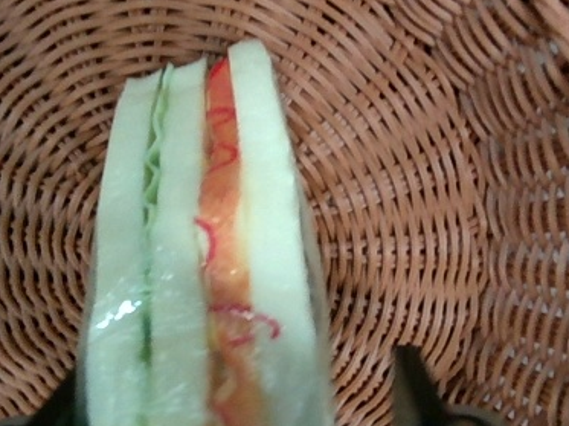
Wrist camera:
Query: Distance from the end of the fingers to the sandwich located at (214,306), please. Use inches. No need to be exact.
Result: 2 inches
